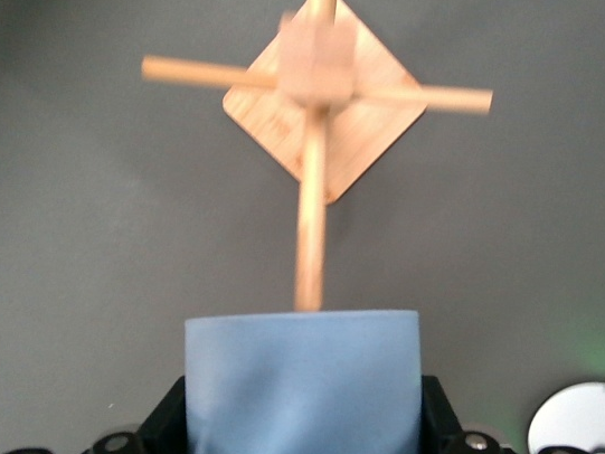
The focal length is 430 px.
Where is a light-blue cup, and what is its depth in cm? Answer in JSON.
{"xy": [304, 399], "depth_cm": 10.9}
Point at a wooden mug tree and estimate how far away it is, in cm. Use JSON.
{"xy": [306, 91], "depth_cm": 15.1}
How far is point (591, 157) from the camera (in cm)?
48.2
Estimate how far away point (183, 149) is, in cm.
47.7
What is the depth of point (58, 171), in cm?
48.2
